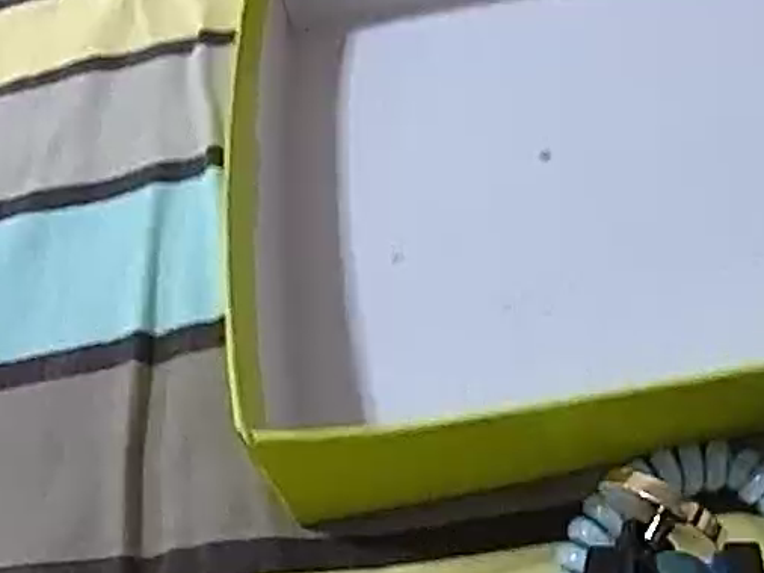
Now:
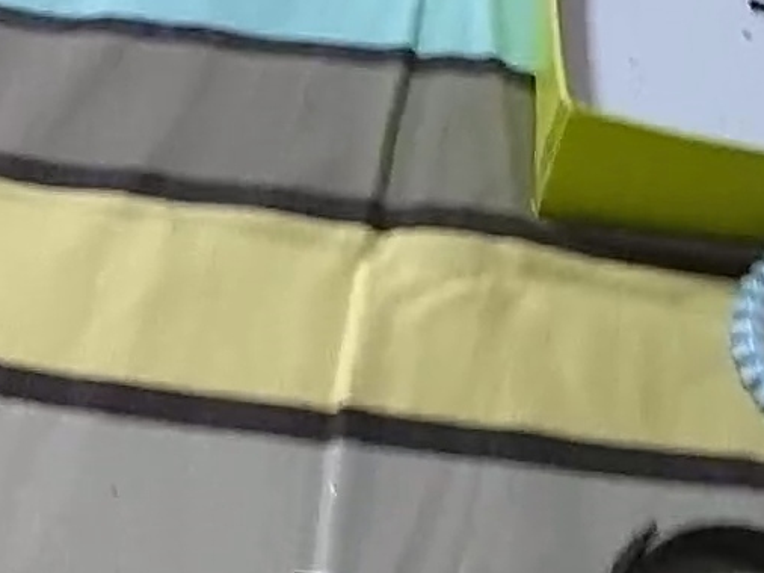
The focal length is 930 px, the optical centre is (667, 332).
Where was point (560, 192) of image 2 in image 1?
[308, 505]
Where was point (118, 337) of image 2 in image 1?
out of view
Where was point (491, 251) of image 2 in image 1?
out of view
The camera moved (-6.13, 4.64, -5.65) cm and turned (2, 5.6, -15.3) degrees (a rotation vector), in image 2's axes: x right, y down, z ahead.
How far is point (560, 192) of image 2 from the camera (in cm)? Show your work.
Same point in image 1: (308, 505)
Lens distortion: too large to triangulate
Depth ≈ 20.2 cm
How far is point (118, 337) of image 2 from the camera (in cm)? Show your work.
Same point in image 1: out of view, so can't triangulate
Depth ≈ 16.1 cm
